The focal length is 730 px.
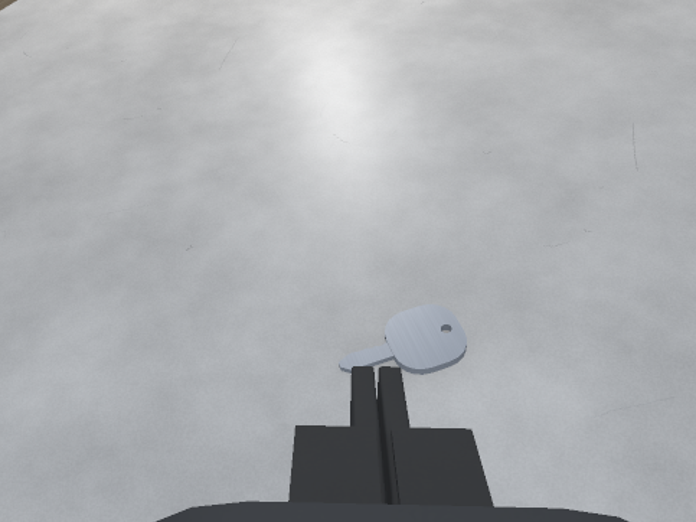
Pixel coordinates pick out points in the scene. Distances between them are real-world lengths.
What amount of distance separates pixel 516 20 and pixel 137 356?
286 millimetres

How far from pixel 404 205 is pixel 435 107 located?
0.074 metres

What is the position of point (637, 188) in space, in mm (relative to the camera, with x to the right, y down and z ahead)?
(122, -31, 313)

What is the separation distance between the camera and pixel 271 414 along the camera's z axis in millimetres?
251

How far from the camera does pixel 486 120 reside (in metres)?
0.355

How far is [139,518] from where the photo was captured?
229mm

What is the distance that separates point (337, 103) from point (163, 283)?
0.140 m

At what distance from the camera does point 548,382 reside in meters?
0.251

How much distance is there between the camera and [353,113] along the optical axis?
37.0 centimetres

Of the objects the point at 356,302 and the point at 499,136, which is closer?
the point at 356,302

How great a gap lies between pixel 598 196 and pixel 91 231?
22.3 cm

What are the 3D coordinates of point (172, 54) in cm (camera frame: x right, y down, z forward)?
(-10.5, -12.4, 43.0)

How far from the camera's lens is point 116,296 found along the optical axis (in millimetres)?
297

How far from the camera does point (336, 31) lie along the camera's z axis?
430 mm

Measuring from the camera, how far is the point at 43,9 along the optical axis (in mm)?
490

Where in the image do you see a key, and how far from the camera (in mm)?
[415, 342], 263 mm

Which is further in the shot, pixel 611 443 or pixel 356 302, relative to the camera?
pixel 356 302
